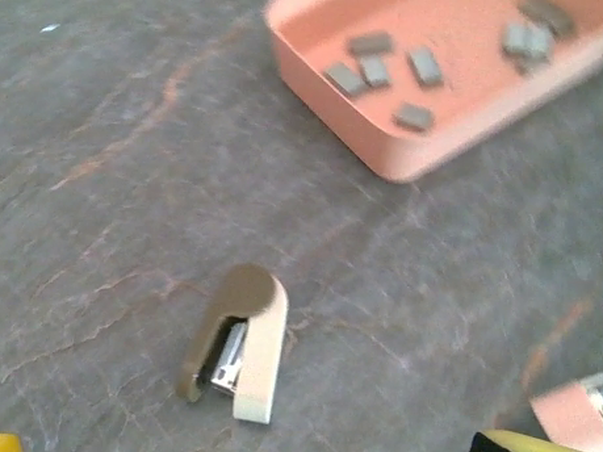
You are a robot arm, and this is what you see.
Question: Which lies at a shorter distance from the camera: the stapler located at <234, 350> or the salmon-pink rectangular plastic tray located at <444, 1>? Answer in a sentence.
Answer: Of the stapler located at <234, 350> and the salmon-pink rectangular plastic tray located at <444, 1>, the shallower in depth is the stapler.

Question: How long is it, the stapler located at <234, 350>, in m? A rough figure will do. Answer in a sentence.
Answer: The span of the stapler located at <234, 350> along its longest direction is 0.06 m.

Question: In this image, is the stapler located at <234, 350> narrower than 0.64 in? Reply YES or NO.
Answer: NO.

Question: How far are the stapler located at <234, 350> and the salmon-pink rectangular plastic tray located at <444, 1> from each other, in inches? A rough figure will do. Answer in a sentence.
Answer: As the crow flies, the stapler located at <234, 350> to the salmon-pink rectangular plastic tray located at <444, 1> is 11 in.

